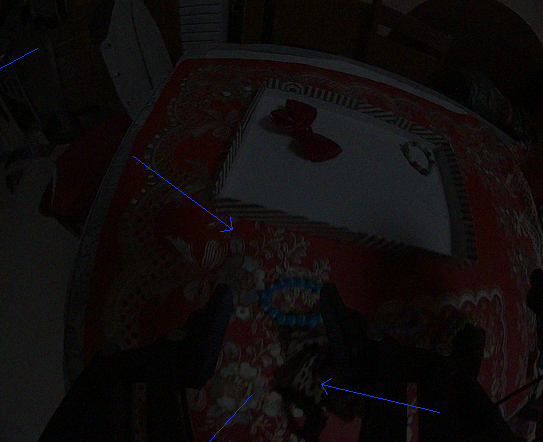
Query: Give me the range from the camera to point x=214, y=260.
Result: 22.8 cm.
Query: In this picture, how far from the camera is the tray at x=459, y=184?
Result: 28.3 cm.
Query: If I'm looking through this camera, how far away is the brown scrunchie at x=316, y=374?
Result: 18.0 cm.
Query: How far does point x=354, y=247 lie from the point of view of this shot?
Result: 25.0 cm.
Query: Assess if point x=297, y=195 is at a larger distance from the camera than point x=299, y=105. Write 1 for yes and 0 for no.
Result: 0
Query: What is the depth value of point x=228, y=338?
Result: 19.6 cm.
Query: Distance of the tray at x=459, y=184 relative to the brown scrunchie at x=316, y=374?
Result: 33.5 cm.
